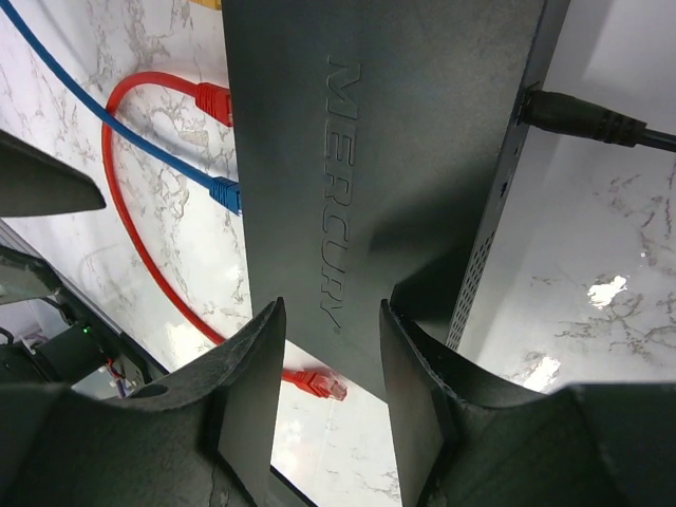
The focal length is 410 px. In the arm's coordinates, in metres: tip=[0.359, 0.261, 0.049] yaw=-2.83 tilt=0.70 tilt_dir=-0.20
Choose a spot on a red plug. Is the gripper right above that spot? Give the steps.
Red plug: at (322, 385)
Going straight down, the gripper lands at: (353, 292)
Gap right in the image: about -0.031 m
Gap up in the image: about -0.089 m
Image right, in the arm's axes = (cos(yaw), sin(yaw)) = (cos(-2.83), sin(-2.83)) = (-0.952, -0.307)
Image up, in the arm's axes = (-sin(yaw), cos(yaw)) = (0.307, -0.952)
Move = gap right * image right + gap up * image up = -0.031 * (-0.952, -0.307) + (-0.089) * (0.307, -0.952) = (0.002, 0.094) m
Target = tip + move = (0.359, 0.261) + (0.002, 0.094) = (0.361, 0.355) m
Distance to move = sqrt(0.002^2 + 0.094^2) = 0.094 m
Lined up (within 0.02 m)? 0.094 >= 0.02, so no
